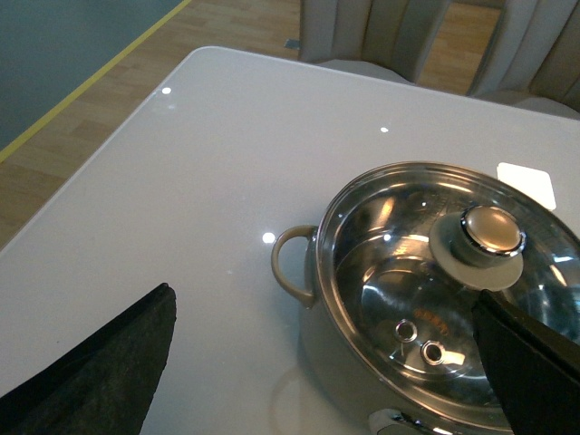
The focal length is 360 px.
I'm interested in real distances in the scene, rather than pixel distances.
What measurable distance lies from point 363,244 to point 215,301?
18.2 centimetres

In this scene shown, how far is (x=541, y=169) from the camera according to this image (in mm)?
591

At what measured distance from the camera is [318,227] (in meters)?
0.319

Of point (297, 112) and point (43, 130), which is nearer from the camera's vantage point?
point (297, 112)

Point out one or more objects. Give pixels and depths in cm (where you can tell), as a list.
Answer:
- pot (326, 349)
- knob (492, 229): 25.1 cm

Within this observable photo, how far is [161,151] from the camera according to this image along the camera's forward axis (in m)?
0.575

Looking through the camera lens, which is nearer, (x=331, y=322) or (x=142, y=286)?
(x=331, y=322)

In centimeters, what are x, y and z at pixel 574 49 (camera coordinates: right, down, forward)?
(90.1, -54.7, 113.4)

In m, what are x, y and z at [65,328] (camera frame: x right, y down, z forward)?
(-0.242, 0.115, 0.389)

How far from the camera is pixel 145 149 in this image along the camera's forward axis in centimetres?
57.6

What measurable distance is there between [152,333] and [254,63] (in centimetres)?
75.9

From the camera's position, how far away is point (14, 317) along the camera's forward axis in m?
0.394

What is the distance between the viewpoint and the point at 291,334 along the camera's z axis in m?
0.398

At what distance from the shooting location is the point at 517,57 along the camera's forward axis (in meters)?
1.165

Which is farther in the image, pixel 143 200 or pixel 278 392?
pixel 143 200

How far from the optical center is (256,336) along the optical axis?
0.395 metres

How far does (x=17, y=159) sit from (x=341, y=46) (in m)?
1.530
